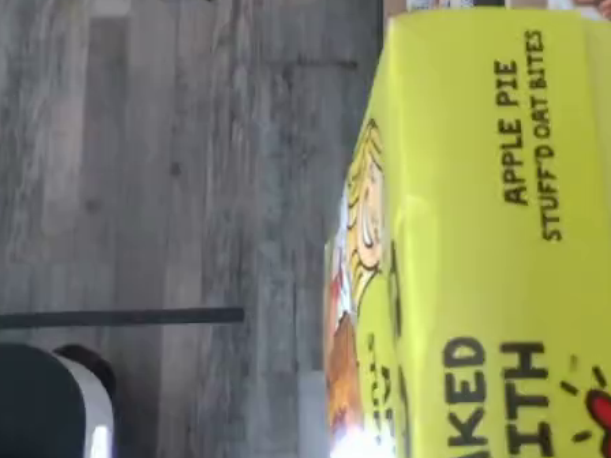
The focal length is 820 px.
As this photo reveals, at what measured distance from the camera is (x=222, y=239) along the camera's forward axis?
3.498ft

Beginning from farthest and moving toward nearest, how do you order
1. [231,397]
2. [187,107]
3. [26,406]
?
[187,107], [231,397], [26,406]

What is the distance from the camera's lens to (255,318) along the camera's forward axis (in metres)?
1.037

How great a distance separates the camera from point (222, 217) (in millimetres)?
1074

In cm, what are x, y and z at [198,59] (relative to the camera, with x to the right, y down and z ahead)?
(-14.7, -23.3, 113.7)

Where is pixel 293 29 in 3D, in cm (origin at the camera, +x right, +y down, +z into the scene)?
(-1.6, -27.7, 114.9)

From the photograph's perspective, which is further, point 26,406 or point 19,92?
point 19,92

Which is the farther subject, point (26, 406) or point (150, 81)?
point (150, 81)

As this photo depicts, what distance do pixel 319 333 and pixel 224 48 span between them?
417 mm

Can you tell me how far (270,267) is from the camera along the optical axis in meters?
1.056

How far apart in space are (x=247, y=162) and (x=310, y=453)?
1.257 ft

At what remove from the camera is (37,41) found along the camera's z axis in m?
1.153

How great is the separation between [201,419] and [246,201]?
28.5 cm

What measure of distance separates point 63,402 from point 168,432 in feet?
1.087

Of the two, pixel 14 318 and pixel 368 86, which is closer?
pixel 14 318

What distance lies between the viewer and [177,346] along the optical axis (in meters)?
1.028

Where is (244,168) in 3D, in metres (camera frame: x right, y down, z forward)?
(-0.081, -0.081, 1.092)

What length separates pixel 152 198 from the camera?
3.549 ft

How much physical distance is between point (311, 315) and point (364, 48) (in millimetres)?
381

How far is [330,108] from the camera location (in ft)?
3.663

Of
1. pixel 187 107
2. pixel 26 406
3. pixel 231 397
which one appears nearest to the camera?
pixel 26 406

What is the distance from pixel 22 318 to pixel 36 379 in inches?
14.70

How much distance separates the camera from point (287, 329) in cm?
103.4
